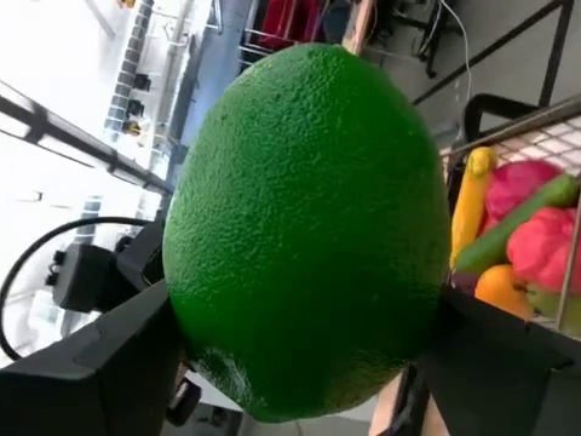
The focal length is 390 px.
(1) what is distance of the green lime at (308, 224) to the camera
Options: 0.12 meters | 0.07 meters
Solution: 0.07 meters
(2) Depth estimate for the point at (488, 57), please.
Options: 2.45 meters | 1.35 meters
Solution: 2.45 meters
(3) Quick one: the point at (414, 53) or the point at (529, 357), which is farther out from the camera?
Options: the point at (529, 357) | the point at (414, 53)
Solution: the point at (414, 53)
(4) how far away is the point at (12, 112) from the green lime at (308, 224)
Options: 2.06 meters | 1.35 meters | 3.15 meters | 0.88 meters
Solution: 2.06 meters
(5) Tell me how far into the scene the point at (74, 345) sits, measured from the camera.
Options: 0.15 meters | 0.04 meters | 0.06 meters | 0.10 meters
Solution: 0.06 meters
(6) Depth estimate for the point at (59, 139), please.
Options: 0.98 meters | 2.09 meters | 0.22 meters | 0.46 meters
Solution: 2.09 meters
